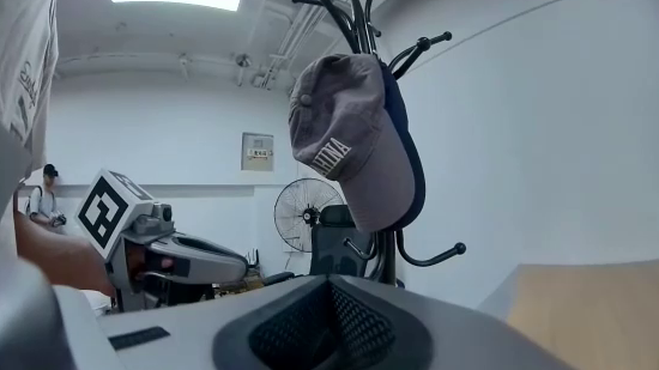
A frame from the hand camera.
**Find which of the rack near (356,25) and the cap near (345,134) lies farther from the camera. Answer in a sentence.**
In terms of distance to the camera, between the rack near (356,25) and the cap near (345,134) the larger belongs to the rack.

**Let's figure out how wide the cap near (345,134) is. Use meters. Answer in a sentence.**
The true width of the cap near (345,134) is 0.133 meters.

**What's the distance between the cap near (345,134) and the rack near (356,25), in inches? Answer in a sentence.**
The rack near (356,25) lies at a distance from the cap near (345,134) of about 12.9 inches.

